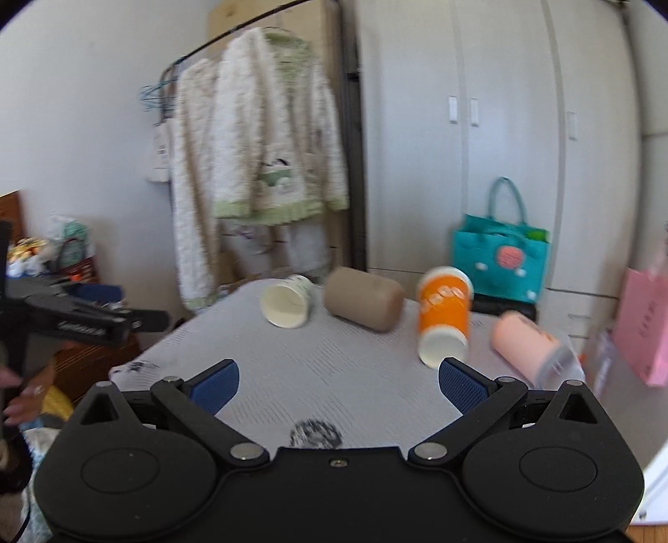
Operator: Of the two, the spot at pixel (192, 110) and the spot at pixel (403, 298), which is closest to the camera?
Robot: The spot at pixel (403, 298)
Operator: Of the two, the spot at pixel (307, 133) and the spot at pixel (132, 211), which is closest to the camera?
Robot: The spot at pixel (307, 133)
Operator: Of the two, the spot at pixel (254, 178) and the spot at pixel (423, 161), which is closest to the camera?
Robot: The spot at pixel (254, 178)
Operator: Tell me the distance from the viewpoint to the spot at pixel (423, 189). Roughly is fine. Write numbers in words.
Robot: One hundred one centimetres
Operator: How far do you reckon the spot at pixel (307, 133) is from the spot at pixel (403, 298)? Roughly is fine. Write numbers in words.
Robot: Seventy-three centimetres
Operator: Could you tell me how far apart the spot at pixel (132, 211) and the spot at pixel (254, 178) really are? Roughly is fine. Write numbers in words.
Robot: Eighty-five centimetres
